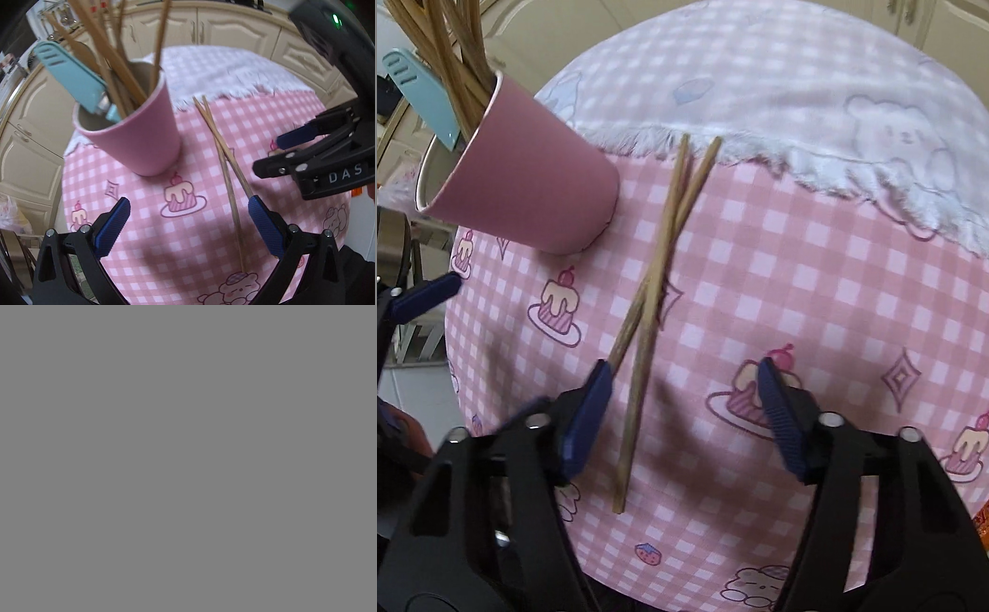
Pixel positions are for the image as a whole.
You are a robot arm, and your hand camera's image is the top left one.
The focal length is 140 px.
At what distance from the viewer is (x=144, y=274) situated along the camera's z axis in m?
0.13

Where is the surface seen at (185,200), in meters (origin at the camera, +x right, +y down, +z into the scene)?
(-0.004, 0.052, 0.165)

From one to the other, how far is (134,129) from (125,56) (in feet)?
0.24

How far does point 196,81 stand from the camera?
0.23 m

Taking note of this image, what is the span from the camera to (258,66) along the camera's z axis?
9.83 inches

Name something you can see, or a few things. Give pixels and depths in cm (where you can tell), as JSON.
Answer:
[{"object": "pink cup", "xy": [141, 131], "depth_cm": 9.0}, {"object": "light blue handled utensil", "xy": [70, 75]}]

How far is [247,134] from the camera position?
19.3 centimetres

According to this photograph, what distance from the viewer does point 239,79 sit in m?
0.23

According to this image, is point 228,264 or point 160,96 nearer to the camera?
point 160,96

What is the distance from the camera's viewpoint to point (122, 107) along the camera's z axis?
11.0 cm

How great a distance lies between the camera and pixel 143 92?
117 mm

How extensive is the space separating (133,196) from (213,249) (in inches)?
4.57

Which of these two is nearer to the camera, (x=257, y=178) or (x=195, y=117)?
(x=257, y=178)

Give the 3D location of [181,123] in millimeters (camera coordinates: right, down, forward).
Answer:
(-11, -48, 202)

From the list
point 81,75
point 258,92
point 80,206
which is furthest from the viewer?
point 258,92

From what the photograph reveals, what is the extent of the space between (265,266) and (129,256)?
17.5 cm

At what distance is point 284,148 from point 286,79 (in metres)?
0.20

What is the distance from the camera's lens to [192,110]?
20.9 centimetres
